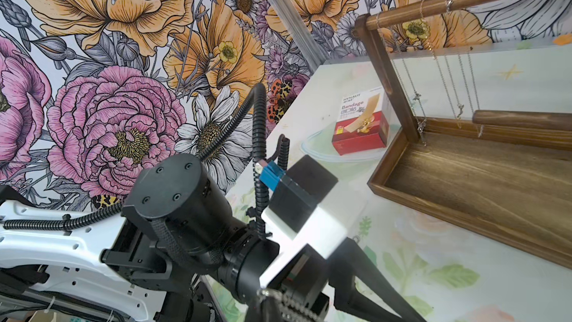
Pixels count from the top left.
**Does the red bandage box at (x=361, y=126) stretch wider than 0.06 metres?**
Yes

**Give the depth of the red bandage box at (x=361, y=126) relative to the camera. Answer in metres. Roughly is fine.**
The red bandage box at (x=361, y=126) is at a depth of 0.54 metres.

